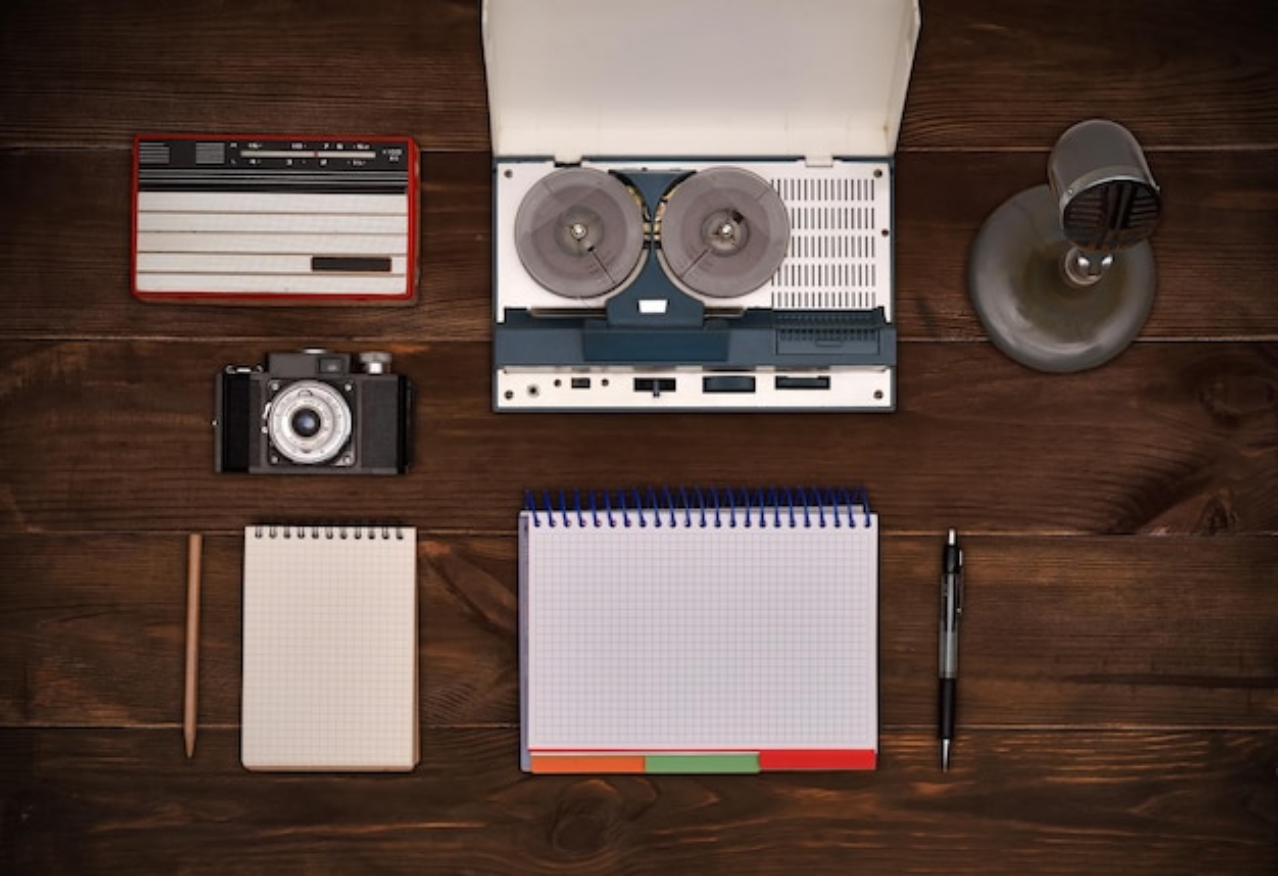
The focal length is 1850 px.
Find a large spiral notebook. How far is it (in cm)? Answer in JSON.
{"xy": [699, 629], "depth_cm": 110.2}
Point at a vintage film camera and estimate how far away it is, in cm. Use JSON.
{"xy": [313, 415], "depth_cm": 108.9}
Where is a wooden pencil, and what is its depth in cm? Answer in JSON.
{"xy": [192, 640], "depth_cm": 110.7}
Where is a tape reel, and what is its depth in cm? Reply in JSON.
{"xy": [580, 233], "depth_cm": 106.5}
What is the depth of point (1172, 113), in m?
1.12
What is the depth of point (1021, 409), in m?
1.11
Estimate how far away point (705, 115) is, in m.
1.10
